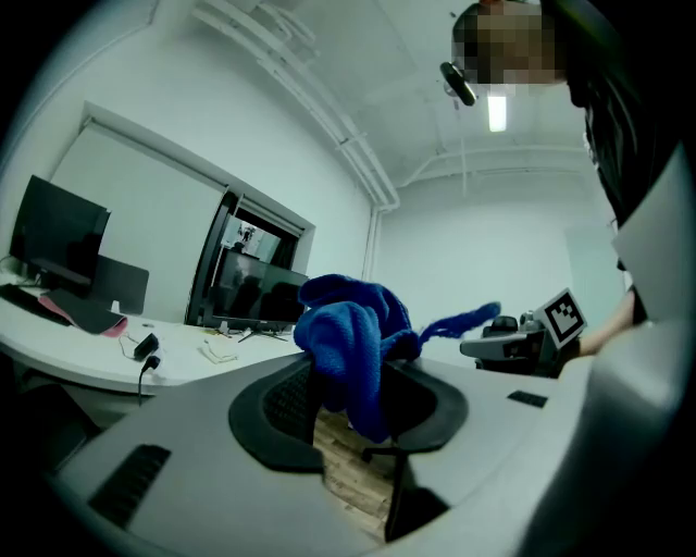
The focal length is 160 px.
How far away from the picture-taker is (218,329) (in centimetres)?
82.1

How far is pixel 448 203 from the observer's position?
2.272 meters

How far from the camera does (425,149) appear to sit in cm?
209.1

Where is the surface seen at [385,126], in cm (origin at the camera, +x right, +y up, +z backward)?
(57.2, 211.5, -183.6)

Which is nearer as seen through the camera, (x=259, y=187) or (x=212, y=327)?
(x=212, y=327)

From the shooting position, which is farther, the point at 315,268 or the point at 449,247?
the point at 449,247

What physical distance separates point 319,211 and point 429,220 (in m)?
1.786

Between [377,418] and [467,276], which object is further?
[467,276]

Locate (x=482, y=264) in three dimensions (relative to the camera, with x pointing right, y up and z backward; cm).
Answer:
(185.9, 13.1, -184.9)

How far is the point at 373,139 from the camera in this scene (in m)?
2.086

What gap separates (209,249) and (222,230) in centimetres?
18.6

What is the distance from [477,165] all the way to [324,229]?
8.443 ft

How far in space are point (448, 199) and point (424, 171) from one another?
2.033 feet

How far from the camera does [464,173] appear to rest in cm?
169.7

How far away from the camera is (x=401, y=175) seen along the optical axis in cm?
250.6

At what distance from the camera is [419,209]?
251.5 centimetres

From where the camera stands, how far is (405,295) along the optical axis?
7.607 ft
